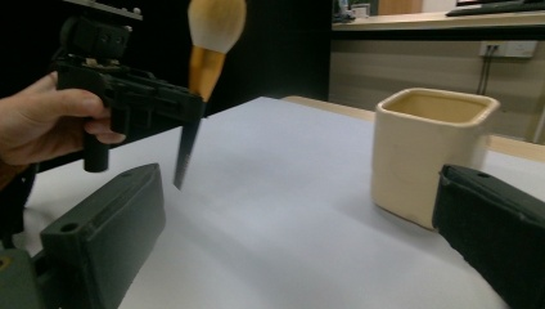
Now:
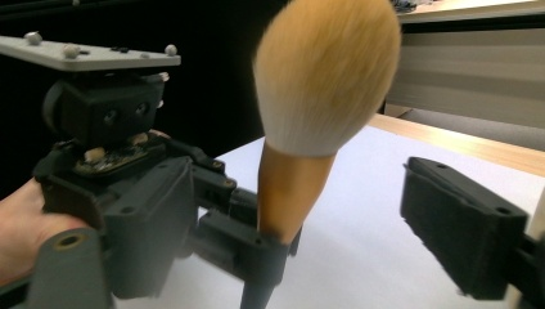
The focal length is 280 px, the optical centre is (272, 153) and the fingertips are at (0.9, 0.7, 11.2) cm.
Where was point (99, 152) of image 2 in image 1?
[94, 61]
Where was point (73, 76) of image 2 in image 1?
[85, 13]
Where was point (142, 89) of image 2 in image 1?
[120, 29]
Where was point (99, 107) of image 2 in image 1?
[102, 30]
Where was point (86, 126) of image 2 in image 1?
[93, 40]
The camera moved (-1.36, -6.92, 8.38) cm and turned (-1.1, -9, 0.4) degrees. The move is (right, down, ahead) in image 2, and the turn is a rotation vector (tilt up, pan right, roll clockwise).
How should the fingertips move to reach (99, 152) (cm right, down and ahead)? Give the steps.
In image 1: (94, 61)
Lens distortion: small
Corrected for the turn = (94, 61) rotated by (1.1, 9, -0.4) degrees = (149, 64)
Shift in y = 64 - 152 = -88 px
Pixels from centre = 64 - 153 = -89 px
Depth = (focal length * move down - pixels from centre * move ahead) / shift = (280 * (-6.92) - (-89) * 8.38) / (-88) = (-1937.6 - (-745.82)) / (-88) = -1191.78 / (-88) = 13.5 cm
Right of the camera = (x - centre x) * depth / focal length = (99 - 272) * 13.5 / 280 = -8.3 cm
Down from the camera = (y - centre y) * depth / focal length = (152 - 153) * 13.5 / 280 = 0.0 cm
From the fingertips = (right, down, depth) - fingertips = (-8.3, 0.0, 13.5) - (0.9, 0.7, 11.2) = (-9.2, -0.7, 2.3) cm
Is that point where the fingertips would close? no
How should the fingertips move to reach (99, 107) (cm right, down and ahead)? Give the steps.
In image 1: (102, 30)
Lens distortion: small
Corrected for the turn = (102, 30) rotated by (1.1, 9, -0.4) degrees = (155, 34)
Shift in y = 34 - 107 = -73 px
Pixels from centre = 34 - 153 = -119 px
Depth = (focal length * move down - pixels from centre * move ahead) / shift = (280 * (-6.92) - (-119) * 8.38) / (-73) = (-1937.6 - (-997.22)) / (-73) = -940.38 / (-73) = 12.9 cm
Right of the camera = (x - centre x) * depth / focal length = (99 - 272) * 12.9 / 280 = -8.0 cm
Down from the camera = (y - centre y) * depth / focal length = (107 - 153) * 12.9 / 280 = -2.1 cm
From the fingertips = (right, down, depth) - fingertips = (-8.0, -2.1, 12.9) - (0.9, 0.7, 11.2) = (-8.9, -2.8, 1.7) cm
Is that point where the fingertips would close? no
